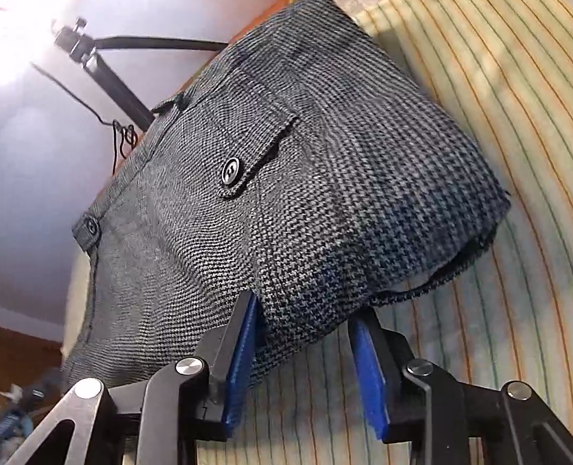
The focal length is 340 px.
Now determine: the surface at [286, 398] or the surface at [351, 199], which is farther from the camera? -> the surface at [286, 398]
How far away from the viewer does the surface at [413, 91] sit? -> It's about 124 mm away.
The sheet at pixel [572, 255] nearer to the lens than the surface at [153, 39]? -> Yes.
